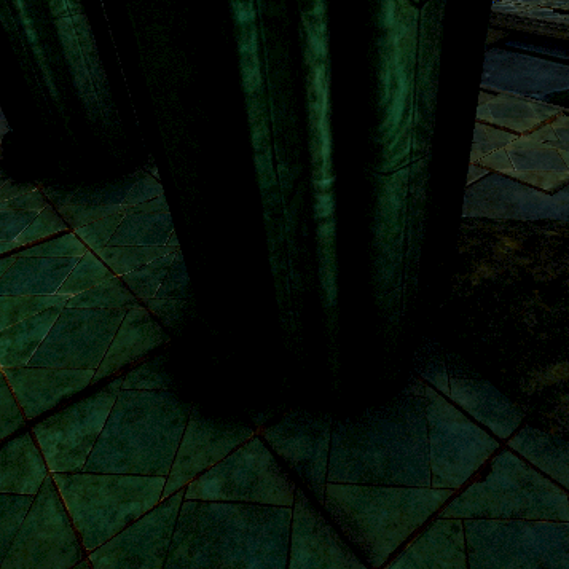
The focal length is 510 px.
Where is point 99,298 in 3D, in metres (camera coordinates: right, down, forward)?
(-1.12, 0.08, 3.27)

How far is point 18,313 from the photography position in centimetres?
329

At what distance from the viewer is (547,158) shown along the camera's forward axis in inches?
174

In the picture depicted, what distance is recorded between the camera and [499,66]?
23.8 ft

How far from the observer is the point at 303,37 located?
1.38m

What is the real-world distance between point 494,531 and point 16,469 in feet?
6.91

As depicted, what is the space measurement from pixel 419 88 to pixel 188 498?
1.84m

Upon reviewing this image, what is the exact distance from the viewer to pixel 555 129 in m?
4.92

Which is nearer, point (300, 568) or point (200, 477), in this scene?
point (300, 568)

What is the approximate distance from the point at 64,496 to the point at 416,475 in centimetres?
153

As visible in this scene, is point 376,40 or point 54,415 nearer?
point 376,40

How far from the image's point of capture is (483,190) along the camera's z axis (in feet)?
13.7

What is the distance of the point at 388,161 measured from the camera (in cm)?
161

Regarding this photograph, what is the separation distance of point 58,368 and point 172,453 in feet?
2.92

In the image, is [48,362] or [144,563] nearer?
[144,563]

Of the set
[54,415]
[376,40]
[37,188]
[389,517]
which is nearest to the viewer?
[376,40]

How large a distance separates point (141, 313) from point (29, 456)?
37.4 inches

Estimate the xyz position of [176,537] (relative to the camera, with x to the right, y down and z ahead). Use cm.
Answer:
(-42, 101, 209)

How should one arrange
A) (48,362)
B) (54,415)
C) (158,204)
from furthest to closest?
(158,204) > (48,362) > (54,415)

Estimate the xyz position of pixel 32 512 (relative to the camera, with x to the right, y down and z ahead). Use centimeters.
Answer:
(-105, 96, 229)

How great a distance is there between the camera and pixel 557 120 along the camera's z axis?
16.7 ft

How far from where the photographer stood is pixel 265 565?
197cm

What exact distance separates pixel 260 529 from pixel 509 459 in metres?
1.11
